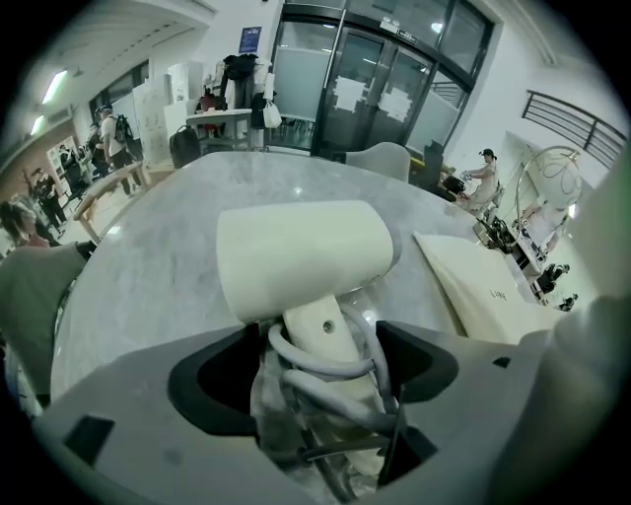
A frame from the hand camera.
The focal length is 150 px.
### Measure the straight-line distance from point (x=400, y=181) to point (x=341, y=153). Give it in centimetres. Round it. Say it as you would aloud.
sixty-nine centimetres

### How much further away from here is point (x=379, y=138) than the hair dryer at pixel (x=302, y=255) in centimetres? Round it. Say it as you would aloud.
two hundred nineteen centimetres

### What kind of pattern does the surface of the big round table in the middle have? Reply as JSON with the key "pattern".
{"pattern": "marbled"}

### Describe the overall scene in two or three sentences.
A gripper is holding a pale hair dryer with its cord bundled around the handle, above a round grey table. Around it is a busy indoor room with chairs, bags and several people. Glass doors with dark frames stand in the background.

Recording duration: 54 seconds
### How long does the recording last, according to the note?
54 seconds

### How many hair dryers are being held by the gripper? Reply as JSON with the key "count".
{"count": 1}

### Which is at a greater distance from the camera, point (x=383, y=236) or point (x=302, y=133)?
point (x=302, y=133)

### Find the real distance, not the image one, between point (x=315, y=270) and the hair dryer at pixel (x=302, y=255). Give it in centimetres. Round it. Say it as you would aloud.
one centimetre

